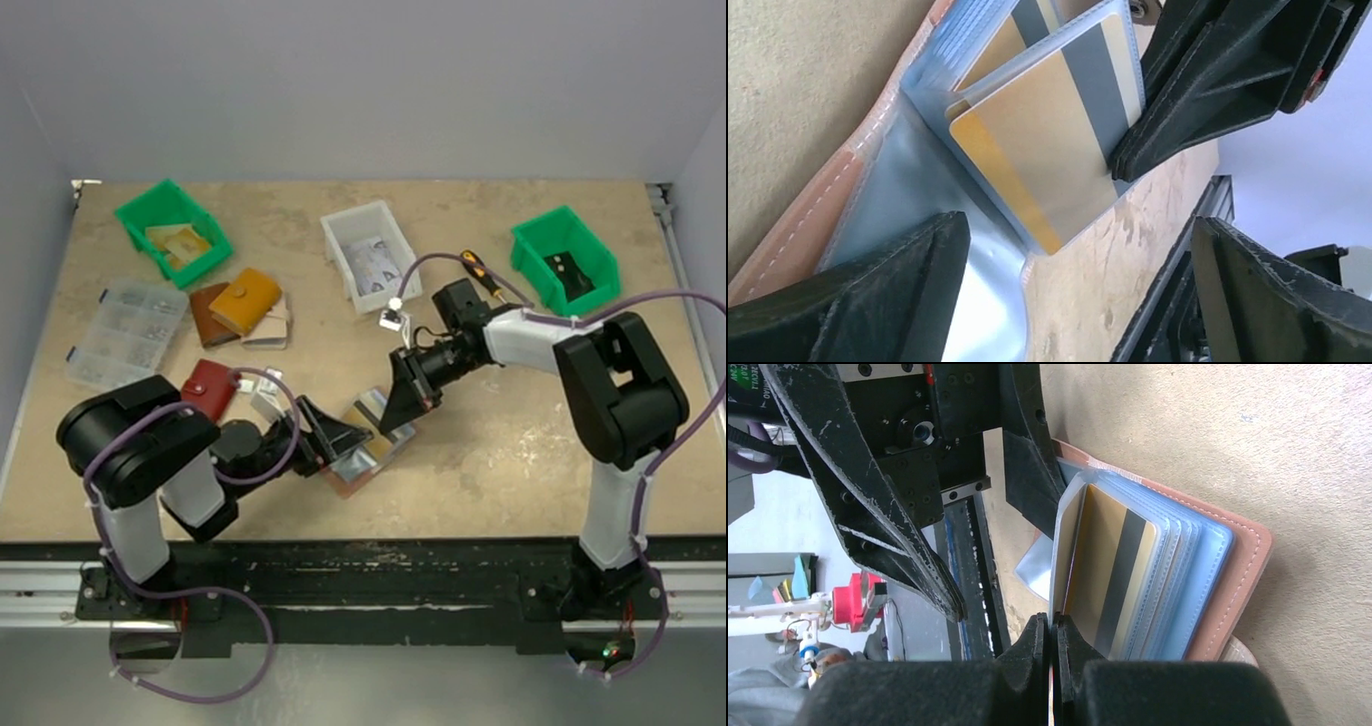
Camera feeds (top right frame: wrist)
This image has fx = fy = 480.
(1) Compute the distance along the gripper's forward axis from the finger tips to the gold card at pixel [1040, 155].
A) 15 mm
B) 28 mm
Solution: A) 15 mm
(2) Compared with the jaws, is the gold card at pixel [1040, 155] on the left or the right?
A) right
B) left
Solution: B) left
